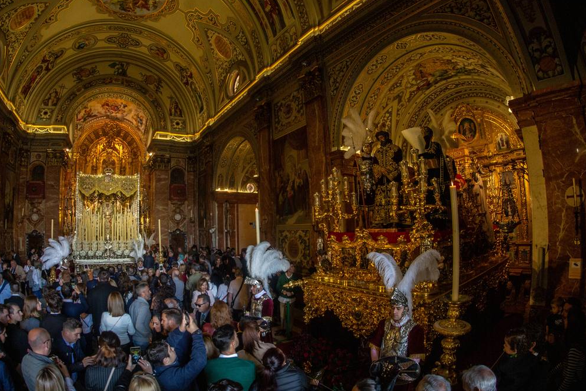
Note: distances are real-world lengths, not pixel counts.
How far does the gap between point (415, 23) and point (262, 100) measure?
6.16m

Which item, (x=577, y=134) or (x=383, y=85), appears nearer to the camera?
(x=577, y=134)

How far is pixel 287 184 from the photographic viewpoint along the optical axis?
12.5 m

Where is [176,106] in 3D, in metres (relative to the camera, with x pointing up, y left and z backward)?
(4.81, 6.37, -21.64)

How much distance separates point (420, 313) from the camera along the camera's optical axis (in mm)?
4972

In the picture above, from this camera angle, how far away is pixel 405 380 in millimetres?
3109

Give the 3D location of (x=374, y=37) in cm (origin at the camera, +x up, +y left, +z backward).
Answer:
(360, -184, -971)

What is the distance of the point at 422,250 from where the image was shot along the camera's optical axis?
5419 mm

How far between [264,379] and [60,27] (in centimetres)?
1827

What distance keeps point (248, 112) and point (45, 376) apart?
13430 mm

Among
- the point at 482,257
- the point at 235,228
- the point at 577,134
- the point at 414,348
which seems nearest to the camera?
the point at 414,348

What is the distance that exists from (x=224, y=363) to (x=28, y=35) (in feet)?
56.1

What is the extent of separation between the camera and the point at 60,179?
20035mm

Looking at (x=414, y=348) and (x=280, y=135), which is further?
(x=280, y=135)

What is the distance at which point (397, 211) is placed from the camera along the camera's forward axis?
6.42 metres

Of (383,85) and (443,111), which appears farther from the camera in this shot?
(443,111)

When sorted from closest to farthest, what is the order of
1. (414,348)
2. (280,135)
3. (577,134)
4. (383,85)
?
1. (414,348)
2. (577,134)
3. (383,85)
4. (280,135)

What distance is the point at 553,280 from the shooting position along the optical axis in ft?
20.7

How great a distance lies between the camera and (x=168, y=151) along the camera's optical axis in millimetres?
20825

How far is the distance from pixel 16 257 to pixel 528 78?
15.8 meters

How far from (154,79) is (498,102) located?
16192 millimetres

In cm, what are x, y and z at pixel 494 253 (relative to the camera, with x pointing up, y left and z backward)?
(-122, -415, -873)

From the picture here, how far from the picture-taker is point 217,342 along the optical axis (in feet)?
9.49
